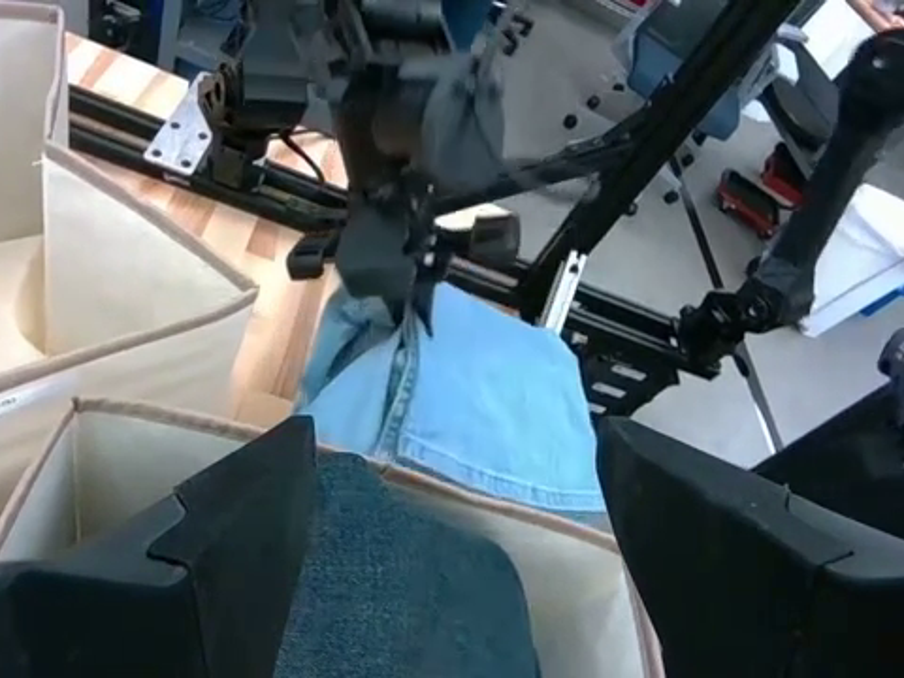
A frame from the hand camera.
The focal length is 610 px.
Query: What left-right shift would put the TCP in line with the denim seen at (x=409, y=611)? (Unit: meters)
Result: left: 0.007
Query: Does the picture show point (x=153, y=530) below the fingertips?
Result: yes
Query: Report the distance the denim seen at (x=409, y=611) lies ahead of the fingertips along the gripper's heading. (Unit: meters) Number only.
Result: 0.095
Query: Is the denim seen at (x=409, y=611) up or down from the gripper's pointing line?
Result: down
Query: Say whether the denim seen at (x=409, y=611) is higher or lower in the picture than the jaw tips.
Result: lower
